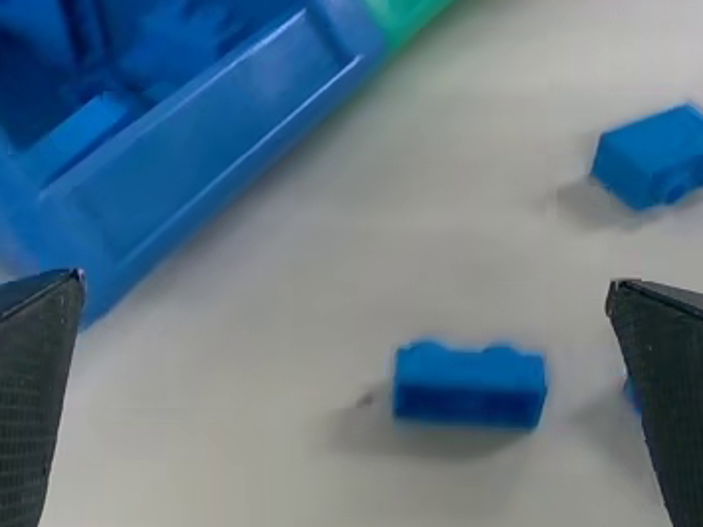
Between point (678,395) and point (379,462), the lens is nearest to point (678,395).
In this image, the depth of point (26,230) is roughly 6.2 inches.
The extra depth of point (226,42) over point (300,428) is 2.1 inches.
